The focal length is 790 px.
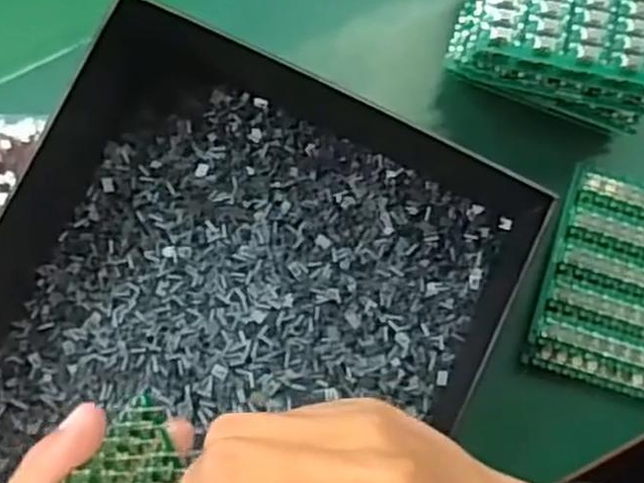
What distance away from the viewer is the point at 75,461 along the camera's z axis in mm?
224

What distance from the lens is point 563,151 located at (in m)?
0.393

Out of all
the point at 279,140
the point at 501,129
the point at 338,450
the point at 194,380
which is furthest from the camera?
the point at 501,129

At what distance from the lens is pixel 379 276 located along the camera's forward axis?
0.334m

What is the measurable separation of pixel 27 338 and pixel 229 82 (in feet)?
0.458

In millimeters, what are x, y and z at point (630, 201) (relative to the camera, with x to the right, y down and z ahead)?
(146, -18, 363)

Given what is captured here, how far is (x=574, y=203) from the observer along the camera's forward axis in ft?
1.193

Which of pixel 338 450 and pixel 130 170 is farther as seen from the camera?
pixel 130 170

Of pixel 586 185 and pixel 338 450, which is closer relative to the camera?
pixel 338 450

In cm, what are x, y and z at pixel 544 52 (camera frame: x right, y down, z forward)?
(9.0, -7.6, 31.4)

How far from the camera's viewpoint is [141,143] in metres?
0.349

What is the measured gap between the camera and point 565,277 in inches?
14.15

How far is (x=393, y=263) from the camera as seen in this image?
0.336 m

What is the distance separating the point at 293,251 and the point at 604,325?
0.149 meters

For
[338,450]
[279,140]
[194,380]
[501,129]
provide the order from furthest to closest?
[501,129]
[279,140]
[194,380]
[338,450]

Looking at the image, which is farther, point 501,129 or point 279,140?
point 501,129

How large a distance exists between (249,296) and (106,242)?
0.067 metres

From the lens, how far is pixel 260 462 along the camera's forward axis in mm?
212

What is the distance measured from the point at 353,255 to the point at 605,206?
125 mm

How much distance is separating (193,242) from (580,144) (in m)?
0.200

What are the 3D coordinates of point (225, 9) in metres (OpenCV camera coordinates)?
(-0.051, -0.124, 0.431)

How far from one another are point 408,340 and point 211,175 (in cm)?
11.0

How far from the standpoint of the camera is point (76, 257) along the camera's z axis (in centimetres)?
34.1
